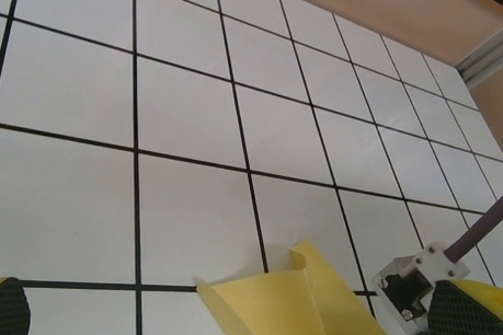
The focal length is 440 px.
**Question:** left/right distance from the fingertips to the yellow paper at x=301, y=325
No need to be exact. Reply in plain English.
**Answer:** Centering the tool tip on the yellow paper calls for a sideways translation of 54 millimeters to the right.

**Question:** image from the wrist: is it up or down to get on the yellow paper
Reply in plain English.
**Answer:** Judging by the wrist camera, the tool tip reaches alignment with the yellow paper by moving down.

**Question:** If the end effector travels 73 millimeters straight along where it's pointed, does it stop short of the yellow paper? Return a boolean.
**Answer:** true

